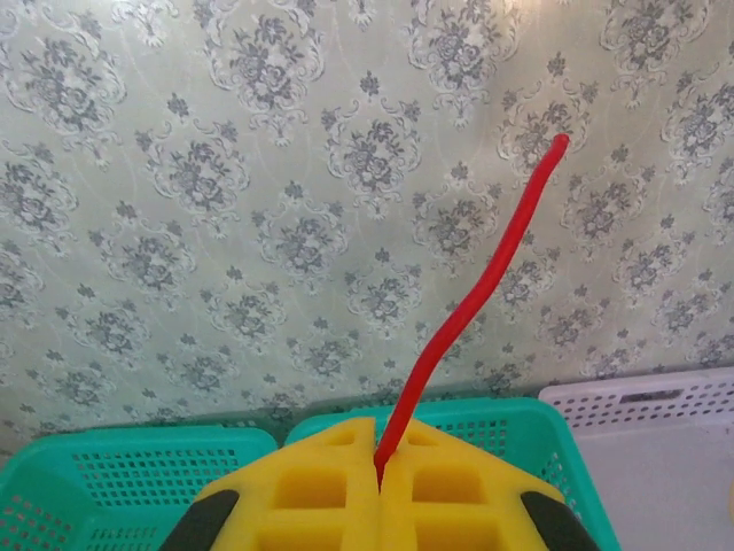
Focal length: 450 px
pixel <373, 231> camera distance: 13 in
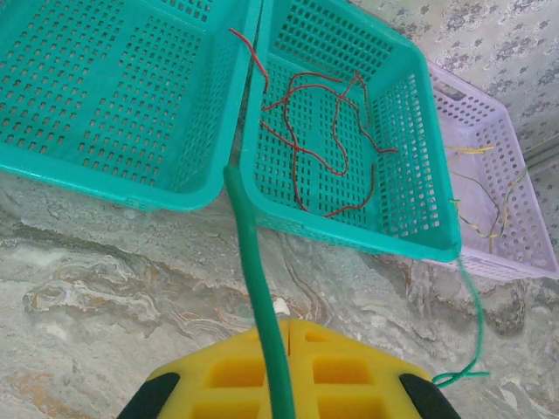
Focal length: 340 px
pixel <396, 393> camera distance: 2 in
